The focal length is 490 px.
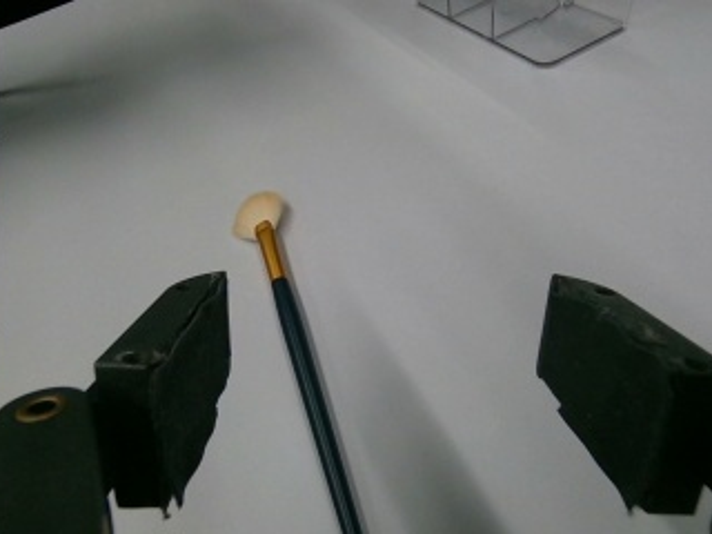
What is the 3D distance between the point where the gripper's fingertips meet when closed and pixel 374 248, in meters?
0.090

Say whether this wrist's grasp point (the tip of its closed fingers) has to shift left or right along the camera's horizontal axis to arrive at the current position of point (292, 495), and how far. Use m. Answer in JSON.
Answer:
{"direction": "left", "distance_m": 0.024}

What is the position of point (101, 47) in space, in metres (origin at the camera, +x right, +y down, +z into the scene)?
(-0.212, -0.183, 0.392)

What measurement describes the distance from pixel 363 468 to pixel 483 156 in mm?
146

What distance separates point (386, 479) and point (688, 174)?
0.542ft

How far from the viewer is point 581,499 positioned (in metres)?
0.131

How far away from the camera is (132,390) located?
0.216ft

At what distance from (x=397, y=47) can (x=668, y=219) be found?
188 millimetres

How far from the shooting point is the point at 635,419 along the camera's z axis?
0.227ft

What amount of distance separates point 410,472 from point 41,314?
0.180 m

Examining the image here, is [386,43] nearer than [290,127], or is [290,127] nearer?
[290,127]

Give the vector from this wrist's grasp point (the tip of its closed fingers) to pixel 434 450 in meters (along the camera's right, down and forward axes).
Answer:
(0.019, 0.049, 0.034)

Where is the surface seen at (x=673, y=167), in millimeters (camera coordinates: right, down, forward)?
(127, -40, 198)

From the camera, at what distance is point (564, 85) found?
244 millimetres

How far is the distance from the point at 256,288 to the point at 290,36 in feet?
0.721

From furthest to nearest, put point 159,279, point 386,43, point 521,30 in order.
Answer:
point 386,43
point 521,30
point 159,279

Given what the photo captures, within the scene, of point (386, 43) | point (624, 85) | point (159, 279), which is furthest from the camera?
point (386, 43)

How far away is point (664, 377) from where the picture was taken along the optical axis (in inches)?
2.50

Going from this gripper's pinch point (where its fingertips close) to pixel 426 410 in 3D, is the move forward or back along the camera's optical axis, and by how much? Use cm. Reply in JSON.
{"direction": "forward", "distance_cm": 4.2}

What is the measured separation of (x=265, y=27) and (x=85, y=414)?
35.3 cm

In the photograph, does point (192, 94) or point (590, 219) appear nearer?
point (590, 219)

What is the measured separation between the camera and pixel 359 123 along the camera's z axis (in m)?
0.258

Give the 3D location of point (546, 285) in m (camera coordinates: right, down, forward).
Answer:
(0.068, 0.007, 0.175)

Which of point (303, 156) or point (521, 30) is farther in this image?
point (521, 30)

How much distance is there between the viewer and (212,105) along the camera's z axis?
30.0 cm

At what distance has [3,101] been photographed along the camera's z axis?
14.24 inches

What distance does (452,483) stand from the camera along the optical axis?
0.459ft
